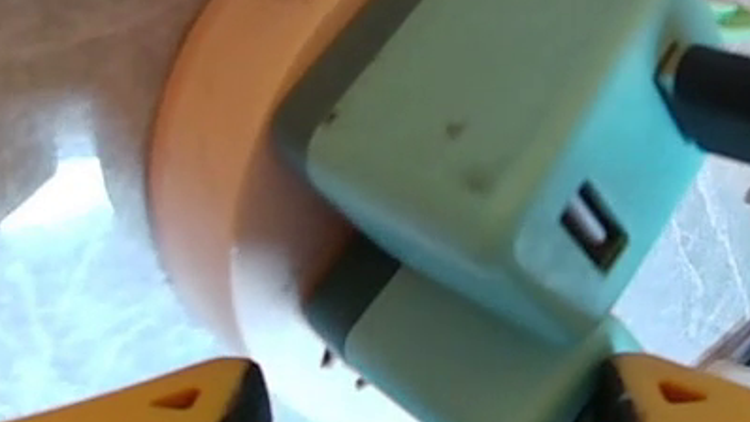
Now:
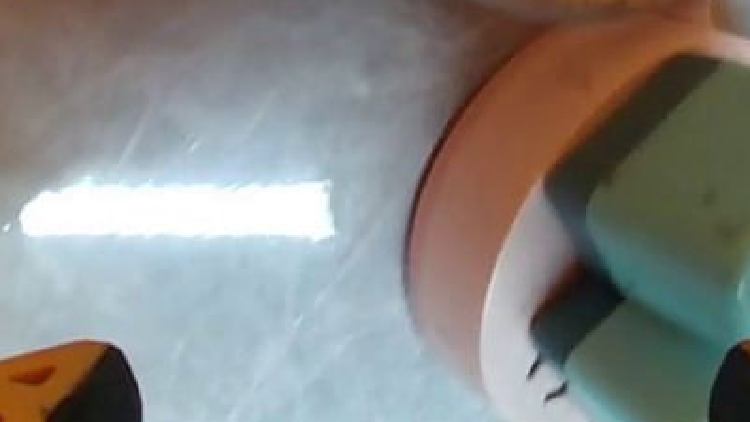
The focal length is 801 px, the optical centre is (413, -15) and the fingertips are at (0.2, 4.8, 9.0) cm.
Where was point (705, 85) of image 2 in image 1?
out of view
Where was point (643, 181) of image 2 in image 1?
[371, 116]
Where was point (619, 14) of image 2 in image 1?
out of view
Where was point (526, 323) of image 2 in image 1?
[296, 303]
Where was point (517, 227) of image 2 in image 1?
[245, 192]
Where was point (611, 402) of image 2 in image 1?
[405, 396]
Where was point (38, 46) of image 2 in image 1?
out of view
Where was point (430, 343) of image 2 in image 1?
[212, 335]
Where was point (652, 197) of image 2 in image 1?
[383, 137]
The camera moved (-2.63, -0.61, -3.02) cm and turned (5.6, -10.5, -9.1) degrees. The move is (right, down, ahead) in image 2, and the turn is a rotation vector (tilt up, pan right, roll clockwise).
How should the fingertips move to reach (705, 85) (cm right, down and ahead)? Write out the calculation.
In image 1: out of view, so can't triangulate
Depth ≈ 12.7 cm
Right of the camera ≈ 4.9 cm
Down from the camera ≈ 1.7 cm
From the fingertips = (right, down, depth) − fingertips = (4.9, 1.7, 12.7) − (0.2, 4.8, 9.0) = (4.7, -3.1, 3.7) cm
Between the fingers? no
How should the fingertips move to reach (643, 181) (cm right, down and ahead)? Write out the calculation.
In image 1: (371, 116)
Lens distortion: too large to triangulate
Depth ≈ 11.7 cm
Right of the camera ≈ 3.6 cm
Down from the camera ≈ 3.0 cm
From the fingertips = (right, down, depth) − fingertips = (3.6, 3.0, 11.7) − (0.2, 4.8, 9.0) = (3.4, -1.8, 2.7) cm
Between the fingers? no
